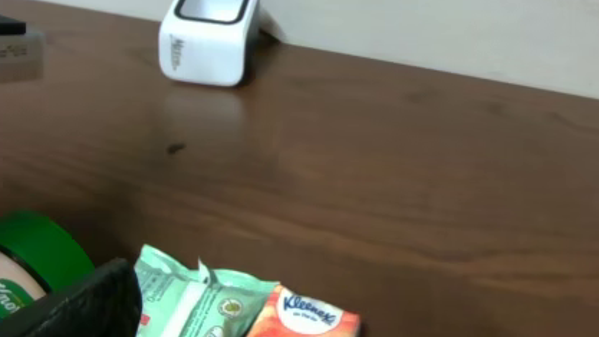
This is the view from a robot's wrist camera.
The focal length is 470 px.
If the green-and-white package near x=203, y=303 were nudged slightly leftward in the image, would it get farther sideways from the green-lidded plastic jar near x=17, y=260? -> no
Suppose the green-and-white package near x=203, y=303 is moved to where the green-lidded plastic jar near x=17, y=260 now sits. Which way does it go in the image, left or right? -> left
